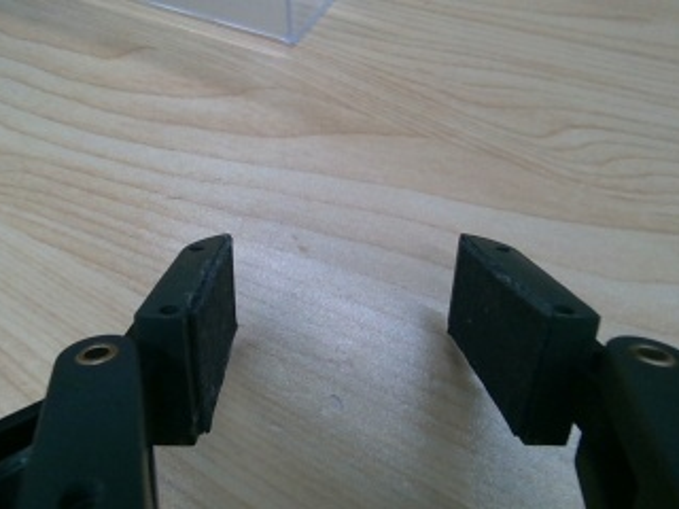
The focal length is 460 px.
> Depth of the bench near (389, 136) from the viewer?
Roughly 0.147 m from the viewpoint.
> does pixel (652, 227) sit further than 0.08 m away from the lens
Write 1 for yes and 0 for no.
1
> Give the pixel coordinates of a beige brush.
I don't see a beige brush.
